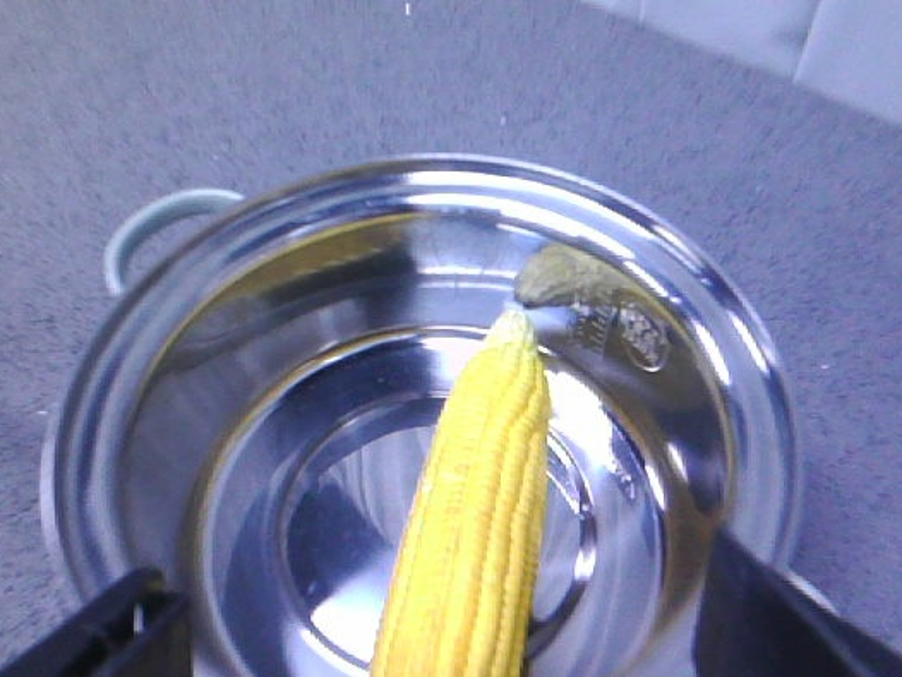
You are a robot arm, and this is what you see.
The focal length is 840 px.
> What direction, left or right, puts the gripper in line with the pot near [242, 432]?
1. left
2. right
1
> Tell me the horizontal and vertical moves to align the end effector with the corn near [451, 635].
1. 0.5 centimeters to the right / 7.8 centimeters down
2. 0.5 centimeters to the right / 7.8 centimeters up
1
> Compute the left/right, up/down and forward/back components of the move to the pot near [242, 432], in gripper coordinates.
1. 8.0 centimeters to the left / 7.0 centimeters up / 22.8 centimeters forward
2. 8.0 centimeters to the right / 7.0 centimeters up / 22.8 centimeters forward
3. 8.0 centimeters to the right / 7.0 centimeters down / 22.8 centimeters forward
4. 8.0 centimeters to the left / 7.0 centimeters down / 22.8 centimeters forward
4
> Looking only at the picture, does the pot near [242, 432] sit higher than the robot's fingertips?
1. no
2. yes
2
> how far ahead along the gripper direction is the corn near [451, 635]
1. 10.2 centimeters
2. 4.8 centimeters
1
